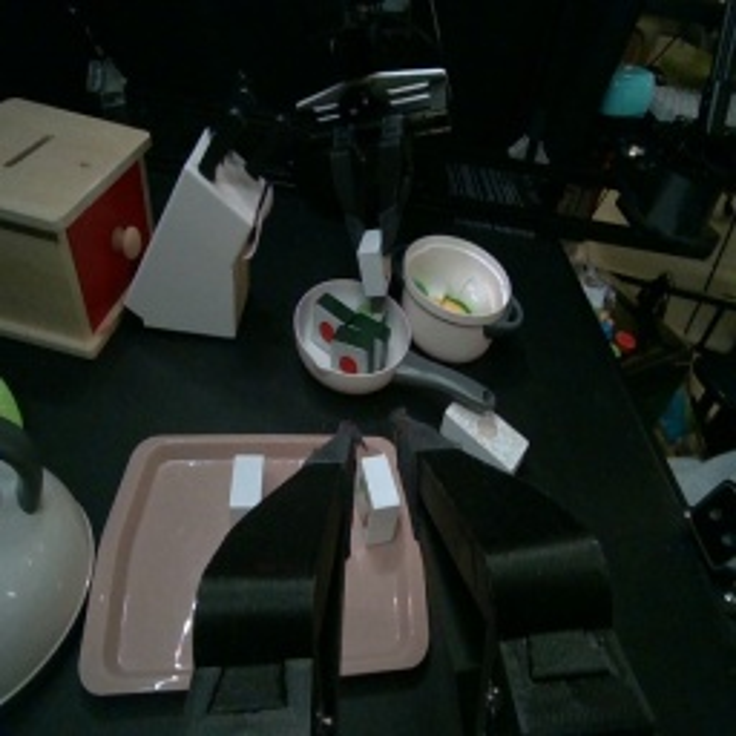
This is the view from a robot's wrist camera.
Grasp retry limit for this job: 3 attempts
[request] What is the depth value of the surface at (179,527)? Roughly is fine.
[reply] About 36 centimetres
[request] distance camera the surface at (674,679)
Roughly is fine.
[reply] About 35 centimetres
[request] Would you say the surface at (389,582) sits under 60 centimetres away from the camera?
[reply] Yes
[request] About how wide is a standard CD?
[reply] A standard CD is about 12 centimetres across.
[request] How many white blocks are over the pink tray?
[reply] Two
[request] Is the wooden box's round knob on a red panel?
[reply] Yes, it is.
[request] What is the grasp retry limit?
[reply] 3 attempts
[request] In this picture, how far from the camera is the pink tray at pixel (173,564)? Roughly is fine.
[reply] About 35 centimetres
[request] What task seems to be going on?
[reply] Robot grippers seem to be moving small white blocks between the tray and the pan.
